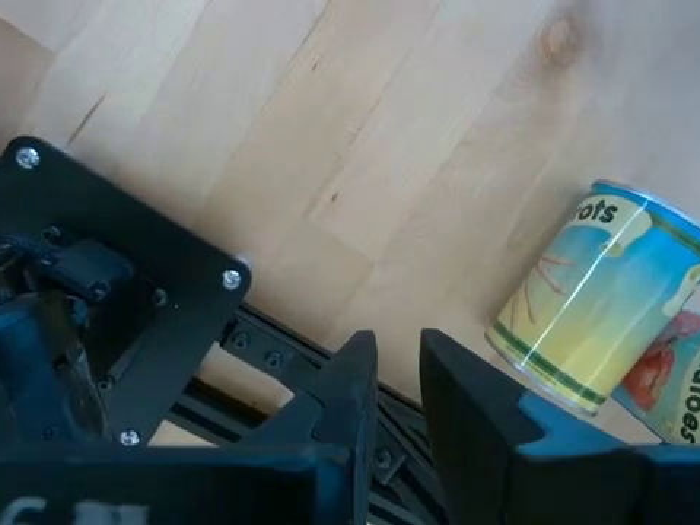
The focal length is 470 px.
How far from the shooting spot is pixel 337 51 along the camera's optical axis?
0.768 feet

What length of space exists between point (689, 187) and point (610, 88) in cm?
7.7

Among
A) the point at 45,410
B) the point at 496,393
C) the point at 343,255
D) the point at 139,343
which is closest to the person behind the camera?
the point at 496,393

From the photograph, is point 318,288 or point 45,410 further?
point 318,288

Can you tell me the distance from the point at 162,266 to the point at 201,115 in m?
0.078

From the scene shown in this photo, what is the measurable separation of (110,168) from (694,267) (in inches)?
11.05

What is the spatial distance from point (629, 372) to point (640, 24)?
0.588 ft

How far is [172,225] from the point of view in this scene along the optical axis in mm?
225

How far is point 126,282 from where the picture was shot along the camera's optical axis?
22.0cm

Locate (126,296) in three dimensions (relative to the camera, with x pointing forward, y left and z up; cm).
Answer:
(22.5, 10.8, -1.6)

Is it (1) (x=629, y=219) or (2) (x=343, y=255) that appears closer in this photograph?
(1) (x=629, y=219)

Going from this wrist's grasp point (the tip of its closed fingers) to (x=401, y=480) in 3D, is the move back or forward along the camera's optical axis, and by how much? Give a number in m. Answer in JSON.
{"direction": "forward", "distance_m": 0.114}

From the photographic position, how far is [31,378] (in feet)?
0.401

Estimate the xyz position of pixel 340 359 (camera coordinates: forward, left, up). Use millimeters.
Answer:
(87, 2, -18)

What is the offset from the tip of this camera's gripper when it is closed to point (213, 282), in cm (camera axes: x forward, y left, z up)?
(12.2, 7.7, 1.0)

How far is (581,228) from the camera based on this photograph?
0.227 meters

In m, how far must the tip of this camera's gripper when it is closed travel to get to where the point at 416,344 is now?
0.175

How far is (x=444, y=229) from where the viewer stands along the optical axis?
26.2cm

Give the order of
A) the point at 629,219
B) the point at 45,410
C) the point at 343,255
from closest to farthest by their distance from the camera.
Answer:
the point at 45,410 → the point at 629,219 → the point at 343,255

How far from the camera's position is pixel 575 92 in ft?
0.817

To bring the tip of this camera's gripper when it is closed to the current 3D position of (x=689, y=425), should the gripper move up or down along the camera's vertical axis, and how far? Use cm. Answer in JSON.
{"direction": "down", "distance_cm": 5.0}

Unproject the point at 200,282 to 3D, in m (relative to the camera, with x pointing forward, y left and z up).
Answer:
(0.231, 0.073, -0.010)

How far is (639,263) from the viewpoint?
20.8 centimetres

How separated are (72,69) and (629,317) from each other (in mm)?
286

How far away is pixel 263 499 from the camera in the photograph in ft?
0.119

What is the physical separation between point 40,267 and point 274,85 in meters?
0.134

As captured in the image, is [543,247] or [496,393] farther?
[543,247]
